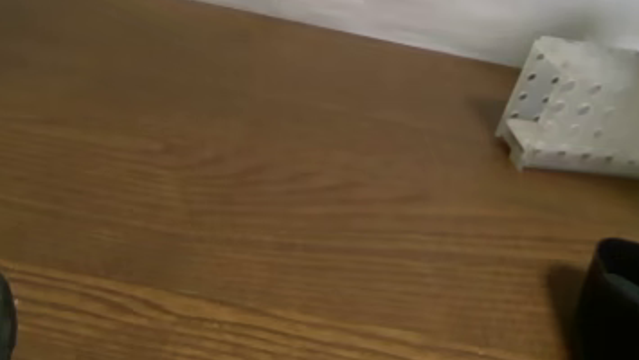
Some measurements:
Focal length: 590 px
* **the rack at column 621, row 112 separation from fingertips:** 17.2 inches
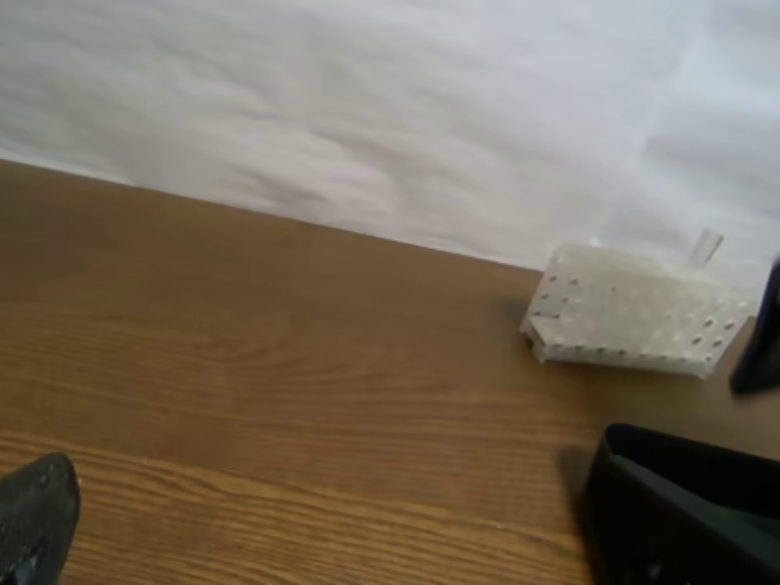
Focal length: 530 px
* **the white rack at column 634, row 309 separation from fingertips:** 17.4 inches
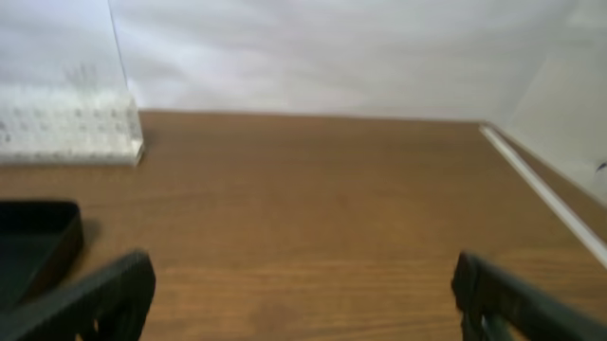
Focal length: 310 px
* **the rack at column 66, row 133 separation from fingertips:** 17.6 inches
